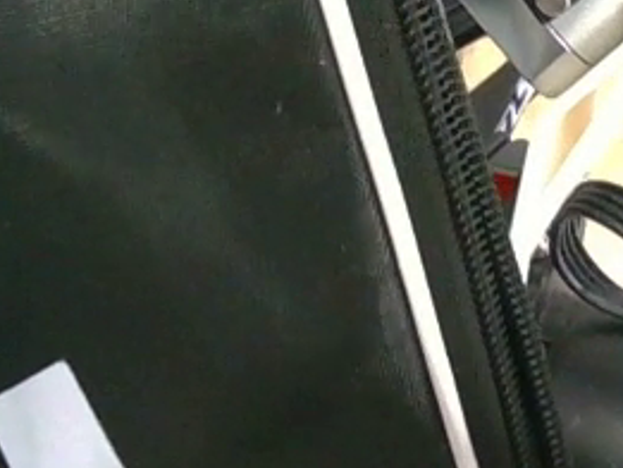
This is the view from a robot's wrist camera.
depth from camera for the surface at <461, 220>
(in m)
~0.129 m
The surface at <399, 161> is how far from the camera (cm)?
~12.9 cm
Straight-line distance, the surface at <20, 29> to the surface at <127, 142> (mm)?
~20 mm
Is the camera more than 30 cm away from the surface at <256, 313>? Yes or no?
No
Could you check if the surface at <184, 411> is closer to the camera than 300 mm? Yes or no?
Yes
